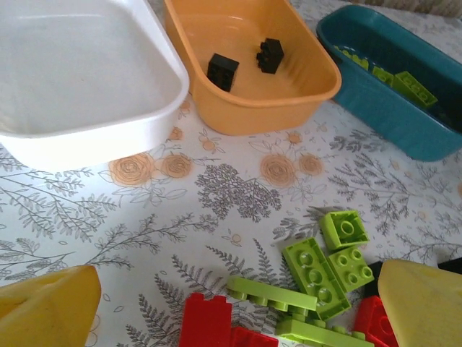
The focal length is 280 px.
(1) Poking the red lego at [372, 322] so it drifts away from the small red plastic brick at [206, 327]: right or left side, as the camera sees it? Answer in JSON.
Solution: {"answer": "left"}
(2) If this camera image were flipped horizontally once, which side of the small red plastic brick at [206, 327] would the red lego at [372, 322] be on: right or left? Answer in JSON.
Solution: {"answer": "left"}
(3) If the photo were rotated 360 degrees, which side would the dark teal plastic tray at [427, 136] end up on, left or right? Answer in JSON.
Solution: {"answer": "right"}
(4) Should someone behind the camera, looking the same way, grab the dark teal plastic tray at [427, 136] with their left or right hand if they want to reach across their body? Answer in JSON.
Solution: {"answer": "left"}
